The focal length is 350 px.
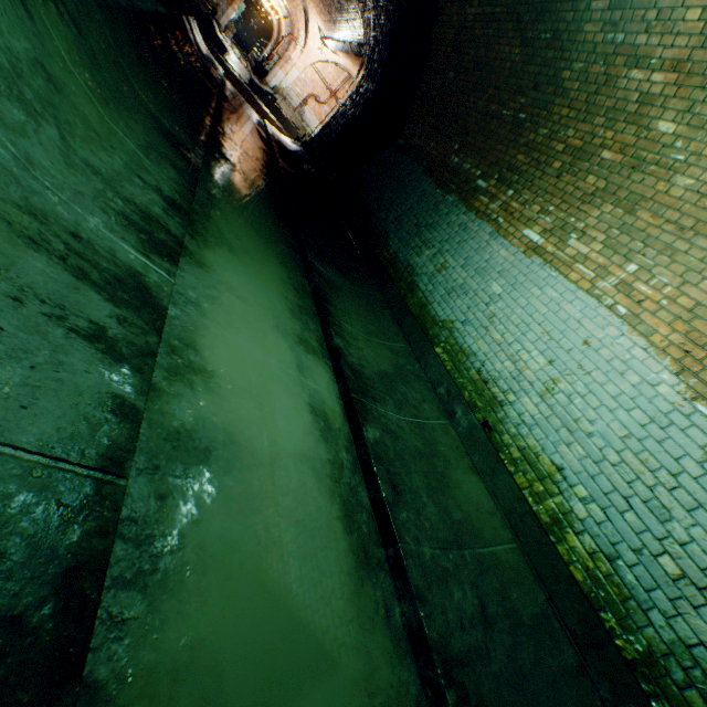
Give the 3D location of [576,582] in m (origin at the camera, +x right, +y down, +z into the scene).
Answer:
(1.67, 1.72, 2.66)

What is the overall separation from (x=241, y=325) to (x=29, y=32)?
1.89 m

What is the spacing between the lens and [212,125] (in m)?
5.79

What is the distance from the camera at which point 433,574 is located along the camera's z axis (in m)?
2.26

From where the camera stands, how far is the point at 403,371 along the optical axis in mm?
4199

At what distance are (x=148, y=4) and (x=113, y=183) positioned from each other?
5.23 meters

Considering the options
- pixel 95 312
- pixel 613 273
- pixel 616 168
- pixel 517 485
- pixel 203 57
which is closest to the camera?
pixel 95 312

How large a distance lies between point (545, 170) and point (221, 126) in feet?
17.7

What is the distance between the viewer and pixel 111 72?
2820 mm

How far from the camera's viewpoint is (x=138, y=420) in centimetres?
131

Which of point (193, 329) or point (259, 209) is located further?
point (259, 209)

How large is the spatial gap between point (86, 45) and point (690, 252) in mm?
5180

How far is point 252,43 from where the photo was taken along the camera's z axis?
1718 inches

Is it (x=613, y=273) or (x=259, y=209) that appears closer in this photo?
(x=613, y=273)

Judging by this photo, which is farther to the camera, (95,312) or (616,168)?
(616,168)

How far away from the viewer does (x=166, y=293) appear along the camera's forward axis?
1903 millimetres

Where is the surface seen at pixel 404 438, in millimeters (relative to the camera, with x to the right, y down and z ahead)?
(475, 782, 3270)

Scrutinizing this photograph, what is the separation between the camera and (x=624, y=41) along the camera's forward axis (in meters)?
3.91

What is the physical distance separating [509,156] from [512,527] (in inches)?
202

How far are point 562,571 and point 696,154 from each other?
3.95 m

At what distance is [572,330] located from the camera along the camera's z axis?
11.9 feet

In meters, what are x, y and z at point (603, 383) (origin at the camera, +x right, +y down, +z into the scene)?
(2.28, 0.28, 3.22)

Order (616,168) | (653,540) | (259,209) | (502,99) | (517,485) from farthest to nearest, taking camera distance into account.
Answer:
(502,99)
(259,209)
(616,168)
(517,485)
(653,540)
